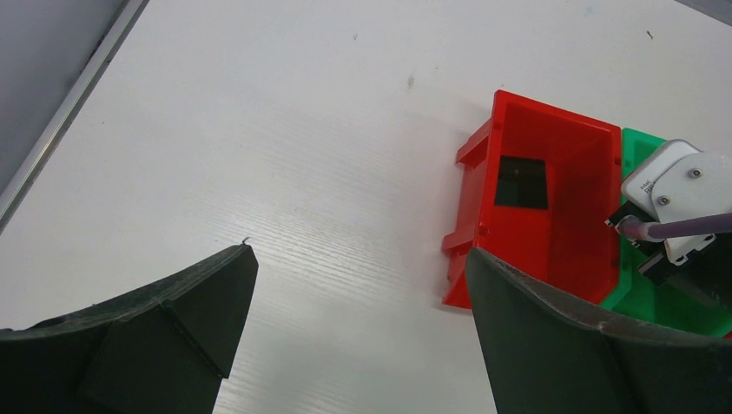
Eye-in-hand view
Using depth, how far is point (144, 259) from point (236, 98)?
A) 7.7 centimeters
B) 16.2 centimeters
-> B
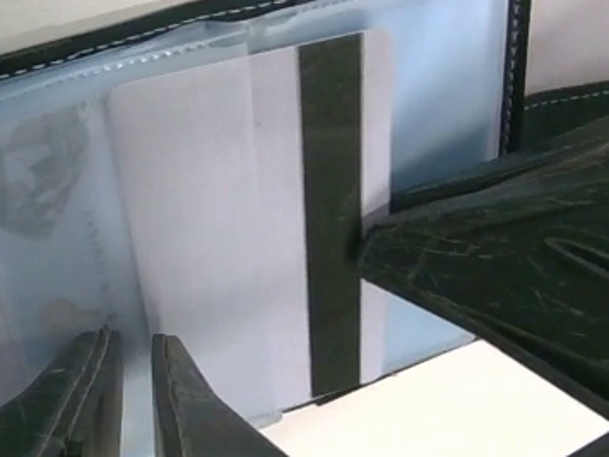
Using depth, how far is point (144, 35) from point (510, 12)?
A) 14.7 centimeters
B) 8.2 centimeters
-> B
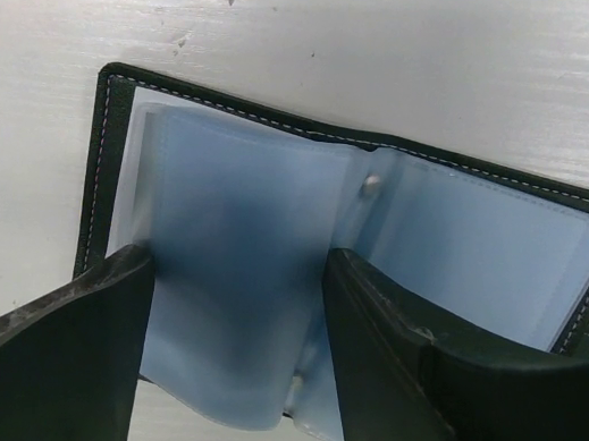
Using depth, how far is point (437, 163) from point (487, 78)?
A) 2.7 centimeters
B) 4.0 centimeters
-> A
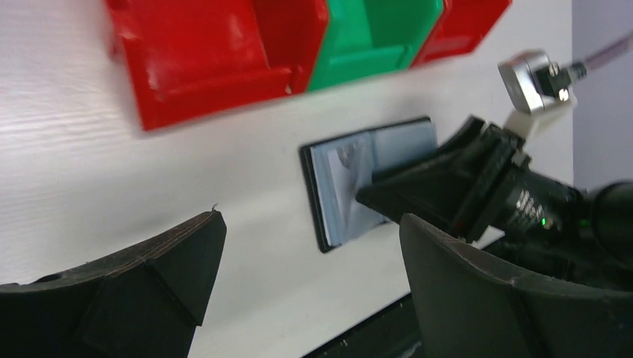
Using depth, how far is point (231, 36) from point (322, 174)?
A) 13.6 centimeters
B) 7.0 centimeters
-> A
